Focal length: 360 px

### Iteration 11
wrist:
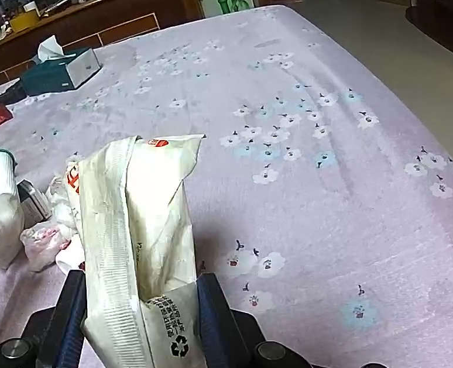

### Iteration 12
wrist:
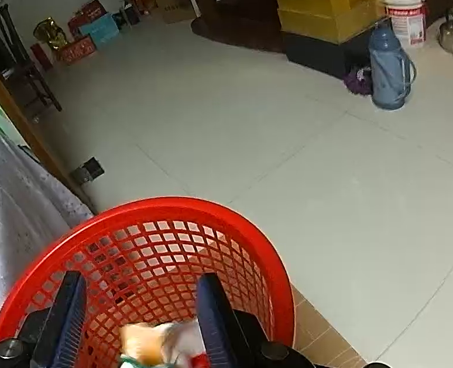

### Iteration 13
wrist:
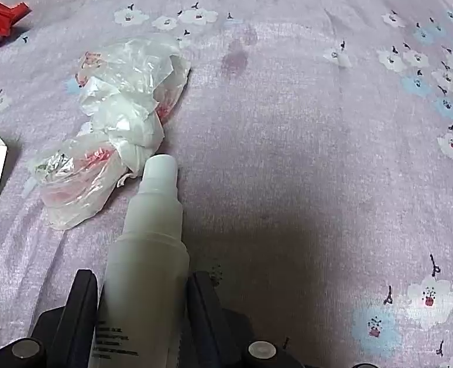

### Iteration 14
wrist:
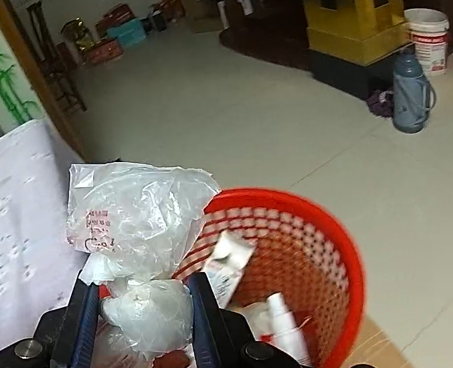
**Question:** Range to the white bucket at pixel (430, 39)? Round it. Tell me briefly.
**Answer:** Close to 173cm.

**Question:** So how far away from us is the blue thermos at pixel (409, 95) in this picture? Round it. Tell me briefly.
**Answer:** 143cm or so.

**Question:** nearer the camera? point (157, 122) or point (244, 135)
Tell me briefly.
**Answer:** I'd say point (244, 135).

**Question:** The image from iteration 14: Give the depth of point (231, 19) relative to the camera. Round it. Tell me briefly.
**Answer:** About 312cm from the camera.

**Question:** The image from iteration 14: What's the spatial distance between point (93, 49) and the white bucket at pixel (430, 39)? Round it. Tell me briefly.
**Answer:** Just about 352cm.

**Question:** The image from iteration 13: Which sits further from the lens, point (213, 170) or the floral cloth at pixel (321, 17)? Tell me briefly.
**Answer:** The floral cloth at pixel (321, 17), it's more distant.

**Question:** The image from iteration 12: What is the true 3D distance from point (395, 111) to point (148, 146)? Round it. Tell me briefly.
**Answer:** Around 125cm.

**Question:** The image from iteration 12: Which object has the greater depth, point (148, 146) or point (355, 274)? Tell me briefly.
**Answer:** It's point (148, 146).

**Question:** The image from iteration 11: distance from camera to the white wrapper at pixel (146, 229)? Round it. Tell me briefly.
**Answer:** Roughly 12cm.

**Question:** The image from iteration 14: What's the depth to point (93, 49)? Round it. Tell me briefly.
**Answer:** 381cm from the camera.

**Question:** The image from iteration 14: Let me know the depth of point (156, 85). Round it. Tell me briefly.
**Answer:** I'd estimate 274cm.

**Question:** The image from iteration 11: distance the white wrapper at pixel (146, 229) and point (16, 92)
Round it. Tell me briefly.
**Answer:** Approximately 68cm.

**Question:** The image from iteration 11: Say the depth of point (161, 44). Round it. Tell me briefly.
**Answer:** The camera is 67cm from point (161, 44).

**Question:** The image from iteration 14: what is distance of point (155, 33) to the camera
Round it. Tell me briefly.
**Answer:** The camera is 410cm from point (155, 33).

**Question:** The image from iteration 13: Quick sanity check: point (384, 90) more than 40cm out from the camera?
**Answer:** no

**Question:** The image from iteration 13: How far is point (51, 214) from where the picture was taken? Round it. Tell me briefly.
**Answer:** 14cm.

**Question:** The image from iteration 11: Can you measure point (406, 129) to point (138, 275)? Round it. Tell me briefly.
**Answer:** 28cm

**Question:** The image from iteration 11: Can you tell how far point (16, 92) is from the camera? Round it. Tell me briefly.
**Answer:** Its depth is about 63cm.

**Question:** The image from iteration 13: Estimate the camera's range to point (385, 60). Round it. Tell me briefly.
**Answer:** Estimated at 21cm.

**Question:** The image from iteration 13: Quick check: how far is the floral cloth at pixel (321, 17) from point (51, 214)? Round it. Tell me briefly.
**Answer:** Estimated: 21cm.

